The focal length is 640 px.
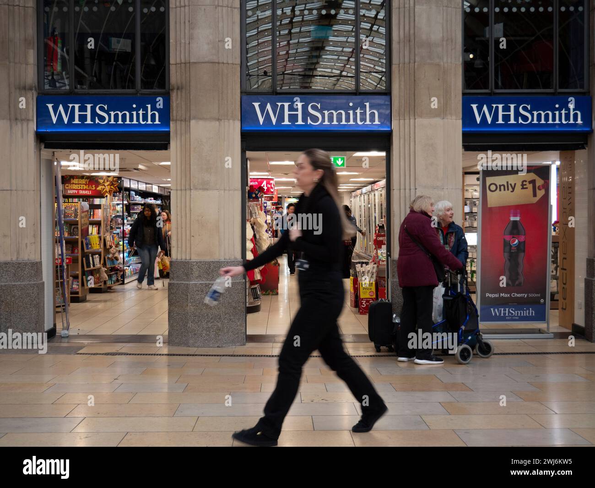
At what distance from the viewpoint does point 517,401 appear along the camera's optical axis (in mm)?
5543

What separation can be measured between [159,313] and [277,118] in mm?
4548

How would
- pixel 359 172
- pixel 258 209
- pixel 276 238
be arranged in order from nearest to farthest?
pixel 258 209 < pixel 359 172 < pixel 276 238

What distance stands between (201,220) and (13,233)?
7.83 feet

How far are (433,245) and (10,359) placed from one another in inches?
196

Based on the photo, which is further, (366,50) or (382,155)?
(382,155)

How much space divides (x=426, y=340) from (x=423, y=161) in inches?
92.7

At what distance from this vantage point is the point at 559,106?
8414 mm

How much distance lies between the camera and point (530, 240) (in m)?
8.64

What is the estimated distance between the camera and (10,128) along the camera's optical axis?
8.10 meters

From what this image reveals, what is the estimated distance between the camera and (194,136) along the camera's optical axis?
8.00 metres

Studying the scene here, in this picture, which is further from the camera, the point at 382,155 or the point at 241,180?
the point at 382,155

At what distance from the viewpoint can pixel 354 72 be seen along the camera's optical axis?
8320 mm

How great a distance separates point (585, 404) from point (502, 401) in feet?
2.22

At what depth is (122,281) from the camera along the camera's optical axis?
16.3 m

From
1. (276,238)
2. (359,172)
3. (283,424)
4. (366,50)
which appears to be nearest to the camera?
(283,424)

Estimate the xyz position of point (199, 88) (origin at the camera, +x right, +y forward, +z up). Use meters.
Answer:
(-1.22, 8.00, 1.93)

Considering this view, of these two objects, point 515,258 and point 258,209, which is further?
point 258,209

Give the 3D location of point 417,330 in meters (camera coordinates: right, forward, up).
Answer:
(1.32, 7.09, -0.95)

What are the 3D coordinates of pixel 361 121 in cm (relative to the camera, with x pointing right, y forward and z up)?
(83, 827, 157)

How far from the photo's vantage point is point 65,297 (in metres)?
8.91

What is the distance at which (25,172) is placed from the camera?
818 centimetres
